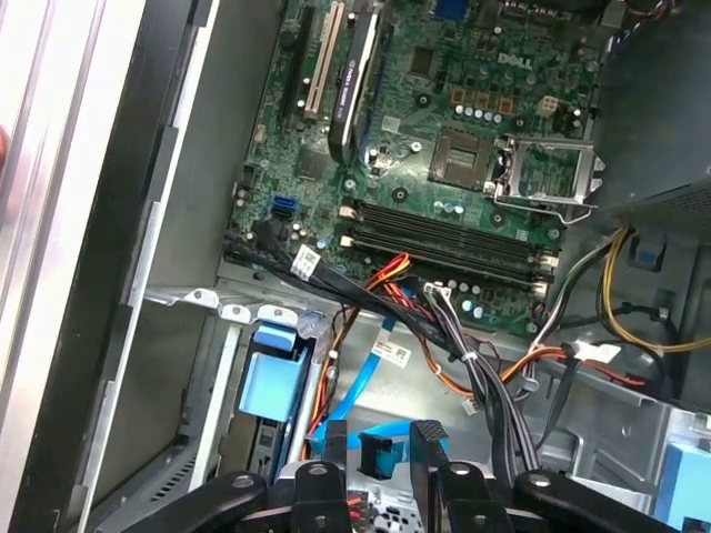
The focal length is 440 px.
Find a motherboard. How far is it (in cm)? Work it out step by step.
Location: (401, 104)
Edges: (263, 96), (591, 185)
Size in pixels = sqrt((591 - 263)**2 + (185 - 96)**2) = 340 px
Real size ~ 24.9 cm
Depth = focal length * real size / size in pixels = 440 * 24.9 / 340 = 32.2 cm
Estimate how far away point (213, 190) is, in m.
0.284
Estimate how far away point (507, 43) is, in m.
0.336
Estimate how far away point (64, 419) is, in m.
0.174
